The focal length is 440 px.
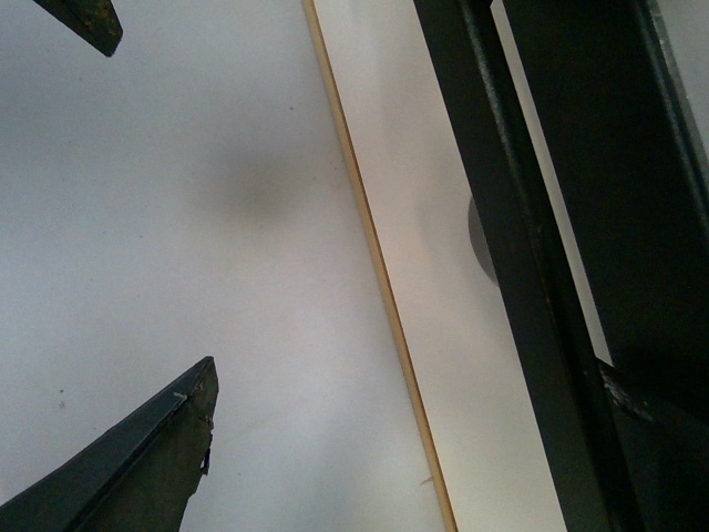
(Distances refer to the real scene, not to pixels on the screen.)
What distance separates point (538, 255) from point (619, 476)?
4.3 centimetres

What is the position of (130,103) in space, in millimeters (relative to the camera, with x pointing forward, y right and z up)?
(218, -112, 84)

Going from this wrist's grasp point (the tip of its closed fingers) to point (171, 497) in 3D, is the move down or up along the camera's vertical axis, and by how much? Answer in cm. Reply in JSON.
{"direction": "down", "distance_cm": 1.9}

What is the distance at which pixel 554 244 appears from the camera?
0.265 feet

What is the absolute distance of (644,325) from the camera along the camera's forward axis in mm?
84

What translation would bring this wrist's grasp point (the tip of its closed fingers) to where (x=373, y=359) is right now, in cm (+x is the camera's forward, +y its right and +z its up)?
(14.1, 0.2, -2.6)

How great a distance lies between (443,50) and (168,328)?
0.177 metres

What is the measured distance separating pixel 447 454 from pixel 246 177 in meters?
0.175

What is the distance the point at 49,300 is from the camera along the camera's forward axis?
0.196m

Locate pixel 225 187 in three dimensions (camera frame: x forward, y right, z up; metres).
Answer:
(0.228, -0.067, 0.043)

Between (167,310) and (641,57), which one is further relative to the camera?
(167,310)

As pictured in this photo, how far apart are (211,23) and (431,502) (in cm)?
28.7

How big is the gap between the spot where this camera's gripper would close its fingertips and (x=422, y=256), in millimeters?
103

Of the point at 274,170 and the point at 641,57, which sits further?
the point at 274,170

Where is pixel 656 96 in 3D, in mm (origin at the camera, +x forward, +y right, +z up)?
(72, 50, 29)

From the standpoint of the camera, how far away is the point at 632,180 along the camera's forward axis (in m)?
0.079

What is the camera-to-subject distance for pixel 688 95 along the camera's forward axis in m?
0.077

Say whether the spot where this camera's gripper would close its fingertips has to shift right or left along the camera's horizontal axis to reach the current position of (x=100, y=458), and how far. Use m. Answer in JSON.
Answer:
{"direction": "left", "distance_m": 0.048}

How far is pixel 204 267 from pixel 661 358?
0.192 m

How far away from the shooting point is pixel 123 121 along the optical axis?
0.216 m

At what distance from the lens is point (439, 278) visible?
18.9 cm

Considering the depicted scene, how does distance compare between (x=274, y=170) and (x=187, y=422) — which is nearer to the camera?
(x=187, y=422)

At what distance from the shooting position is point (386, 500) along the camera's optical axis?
0.234 meters

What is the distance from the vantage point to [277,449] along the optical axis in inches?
8.65

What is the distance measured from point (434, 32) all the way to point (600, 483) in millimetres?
94
